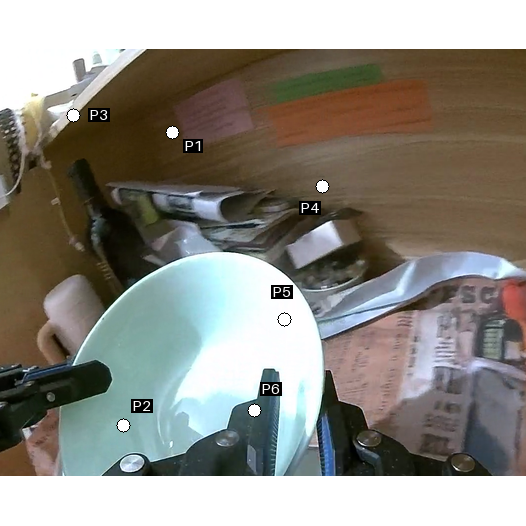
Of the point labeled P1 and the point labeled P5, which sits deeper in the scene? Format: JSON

{"result": "point labeled P1"}

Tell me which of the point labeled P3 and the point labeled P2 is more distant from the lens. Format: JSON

{"result": "point labeled P3"}

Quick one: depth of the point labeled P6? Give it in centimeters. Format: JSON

{"result_cm": 8.4}

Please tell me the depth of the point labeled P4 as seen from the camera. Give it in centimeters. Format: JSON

{"result_cm": 40.2}

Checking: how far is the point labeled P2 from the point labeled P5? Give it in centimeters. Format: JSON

{"result_cm": 10.8}

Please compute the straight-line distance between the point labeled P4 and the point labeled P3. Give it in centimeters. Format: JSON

{"result_cm": 33.0}

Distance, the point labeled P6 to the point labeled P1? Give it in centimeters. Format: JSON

{"result_cm": 51.9}

